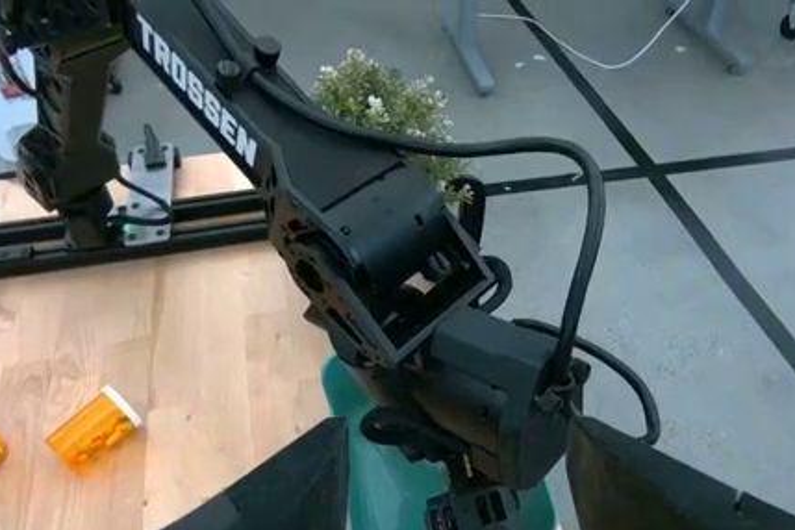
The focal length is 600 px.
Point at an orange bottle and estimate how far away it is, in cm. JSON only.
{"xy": [106, 419], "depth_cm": 50.6}
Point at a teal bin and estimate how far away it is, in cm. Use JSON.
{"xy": [393, 484], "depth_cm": 50.3}
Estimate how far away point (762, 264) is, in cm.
188.8
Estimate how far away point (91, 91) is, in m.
0.46
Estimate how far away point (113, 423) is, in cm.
51.1
